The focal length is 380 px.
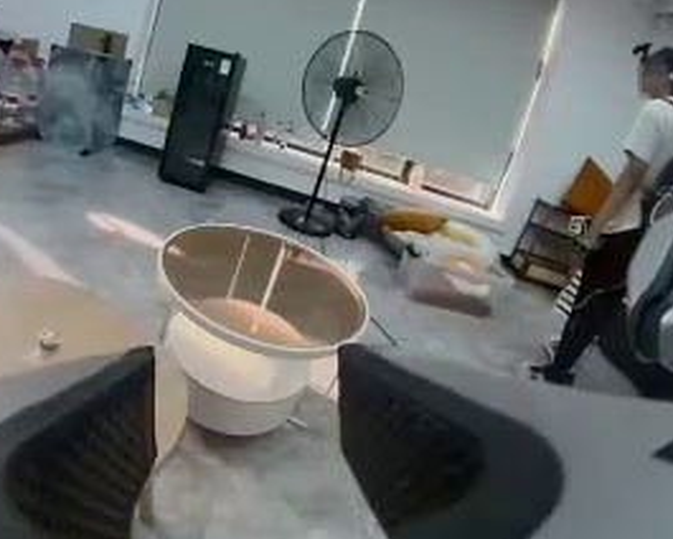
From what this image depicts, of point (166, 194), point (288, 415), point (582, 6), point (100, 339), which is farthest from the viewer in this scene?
point (582, 6)

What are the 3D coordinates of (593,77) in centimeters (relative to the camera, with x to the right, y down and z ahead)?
(256.1, -163.9, 318.4)

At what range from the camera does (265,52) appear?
293.2cm

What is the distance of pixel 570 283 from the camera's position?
316.9 cm

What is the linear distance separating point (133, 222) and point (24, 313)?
61.06 inches

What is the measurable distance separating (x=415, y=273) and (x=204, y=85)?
1.926 metres

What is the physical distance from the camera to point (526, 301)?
3.128m

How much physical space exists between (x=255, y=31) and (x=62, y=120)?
6.083 feet

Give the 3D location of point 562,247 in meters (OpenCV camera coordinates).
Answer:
(2.195, -0.117, 3.670)

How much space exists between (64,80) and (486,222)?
395.1 centimetres

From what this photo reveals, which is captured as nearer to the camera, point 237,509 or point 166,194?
point 237,509

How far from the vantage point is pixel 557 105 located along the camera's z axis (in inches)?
128.80

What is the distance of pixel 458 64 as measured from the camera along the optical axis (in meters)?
3.174

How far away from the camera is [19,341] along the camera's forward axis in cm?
54.8

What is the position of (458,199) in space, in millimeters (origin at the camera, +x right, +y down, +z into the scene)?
(1201, -640, 3751)

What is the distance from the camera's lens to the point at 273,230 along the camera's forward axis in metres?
2.669

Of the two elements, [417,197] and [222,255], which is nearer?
[222,255]

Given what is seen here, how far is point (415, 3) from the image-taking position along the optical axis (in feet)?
9.485

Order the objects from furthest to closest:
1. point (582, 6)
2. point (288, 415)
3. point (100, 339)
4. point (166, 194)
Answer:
point (582, 6) → point (166, 194) → point (288, 415) → point (100, 339)

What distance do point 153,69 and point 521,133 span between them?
358.7cm

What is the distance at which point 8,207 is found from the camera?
1558mm

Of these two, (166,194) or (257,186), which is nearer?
(166,194)

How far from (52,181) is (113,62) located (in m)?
1.191
